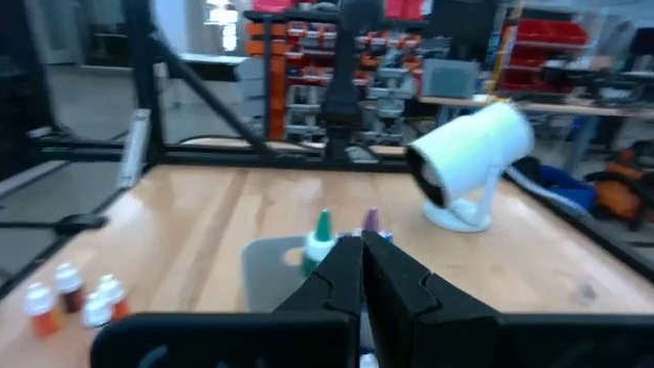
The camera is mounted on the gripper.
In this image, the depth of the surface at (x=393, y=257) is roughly 8.4 centimetres.
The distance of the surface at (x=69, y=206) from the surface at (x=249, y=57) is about 149.9 centimetres.
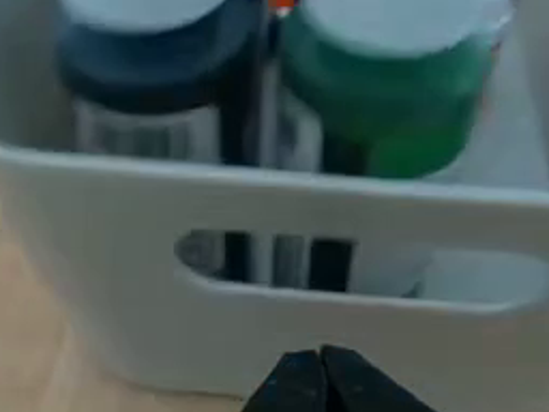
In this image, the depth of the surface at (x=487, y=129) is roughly 22.4 centimetres.
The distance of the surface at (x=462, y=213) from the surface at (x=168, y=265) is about 4.8 centimetres.
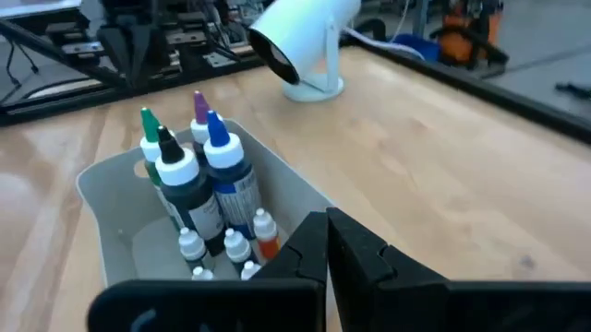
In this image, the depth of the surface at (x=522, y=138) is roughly 34.6 centimetres.
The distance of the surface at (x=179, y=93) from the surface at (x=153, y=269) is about 39.9 centimetres.
